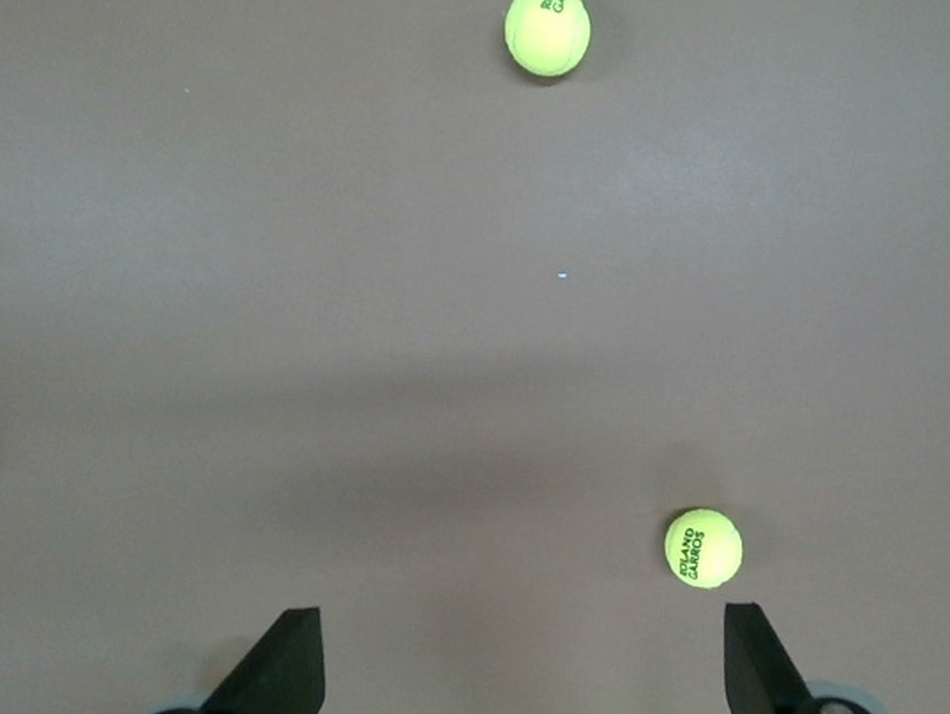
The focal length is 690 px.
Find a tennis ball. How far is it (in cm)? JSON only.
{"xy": [548, 18], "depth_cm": 52.5}
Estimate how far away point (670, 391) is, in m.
0.63
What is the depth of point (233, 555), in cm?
66.3
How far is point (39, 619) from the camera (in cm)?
67.8
